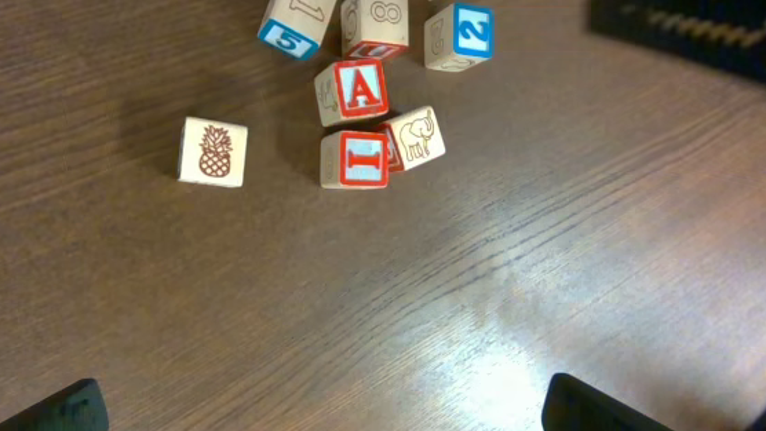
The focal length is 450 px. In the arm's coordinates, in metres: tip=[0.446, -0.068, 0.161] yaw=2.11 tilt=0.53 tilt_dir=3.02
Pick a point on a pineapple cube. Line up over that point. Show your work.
Pineapple cube: pixel (214, 152)
Going straight down, the gripper lands at: (222, 287)
Offset right in the image: about -0.008 m
Offset up in the image: about 0.072 m
Image right, in the arm's axes = (cos(yaw), sin(yaw)) = (cos(2.11), sin(2.11)) = (-0.513, 0.858)
Image up, in the arm's axes = (-sin(yaw), cos(yaw)) = (-0.858, -0.513)
Move = offset right * image right + offset up * image up = -0.008 * (-0.513, 0.858) + 0.072 * (-0.858, -0.513) = (-0.058, -0.044) m
Target = tip + move = (0.446, -0.068) + (-0.058, -0.044) = (0.388, -0.112) m
Distance to move = sqrt((-0.058)^2 + (-0.044)^2) = 0.073 m
Lined up before moving (within 0.02 m)? 0.073 >= 0.02, so no
